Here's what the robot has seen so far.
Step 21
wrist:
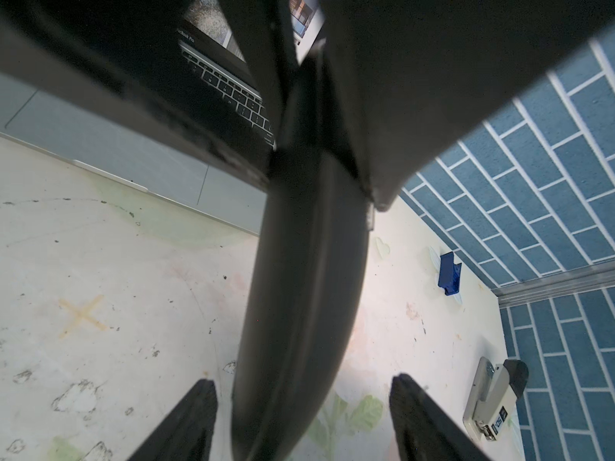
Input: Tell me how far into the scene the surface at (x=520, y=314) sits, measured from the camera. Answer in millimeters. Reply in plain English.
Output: Approximately 634 millimetres.
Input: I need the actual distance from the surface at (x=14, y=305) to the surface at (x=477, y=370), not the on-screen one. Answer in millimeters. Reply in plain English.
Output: Close to 608 millimetres.
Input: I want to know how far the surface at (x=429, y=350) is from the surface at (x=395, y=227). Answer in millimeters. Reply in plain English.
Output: My estimate is 201 millimetres.
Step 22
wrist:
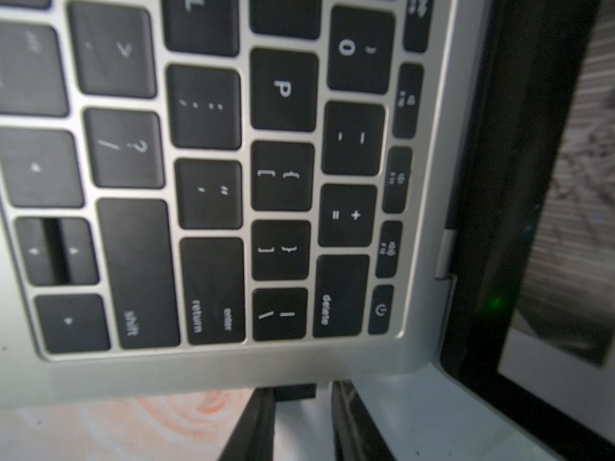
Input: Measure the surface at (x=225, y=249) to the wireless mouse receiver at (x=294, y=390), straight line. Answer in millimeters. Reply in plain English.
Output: Roughly 53 millimetres in a straight line.
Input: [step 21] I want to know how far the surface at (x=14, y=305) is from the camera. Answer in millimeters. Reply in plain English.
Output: It's 156 millimetres away.
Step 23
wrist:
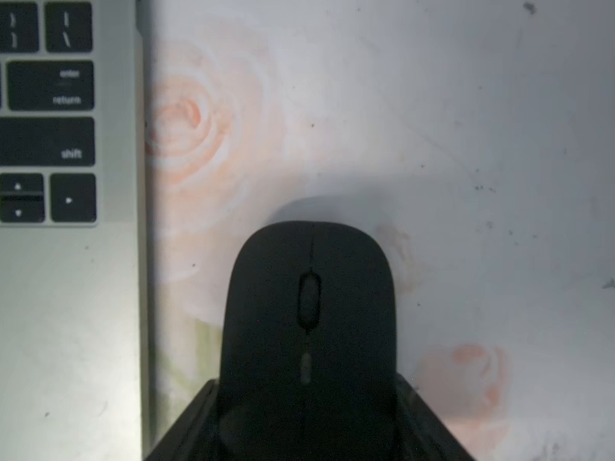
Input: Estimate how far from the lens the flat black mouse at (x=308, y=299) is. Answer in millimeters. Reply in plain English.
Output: It's roughly 77 millimetres from the lens.
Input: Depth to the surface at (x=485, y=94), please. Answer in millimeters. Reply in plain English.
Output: Roughly 104 millimetres from the viewpoint.
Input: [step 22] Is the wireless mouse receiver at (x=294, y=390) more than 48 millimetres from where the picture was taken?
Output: Yes.
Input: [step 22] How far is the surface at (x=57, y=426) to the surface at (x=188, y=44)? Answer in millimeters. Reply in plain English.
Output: My estimate is 114 millimetres.
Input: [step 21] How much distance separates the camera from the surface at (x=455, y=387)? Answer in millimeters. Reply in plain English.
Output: About 415 millimetres.
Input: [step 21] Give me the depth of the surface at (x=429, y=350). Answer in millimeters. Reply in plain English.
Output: 407 millimetres from the camera.
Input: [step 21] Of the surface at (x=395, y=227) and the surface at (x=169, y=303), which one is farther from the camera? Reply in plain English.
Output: The surface at (x=395, y=227) is the farther one.
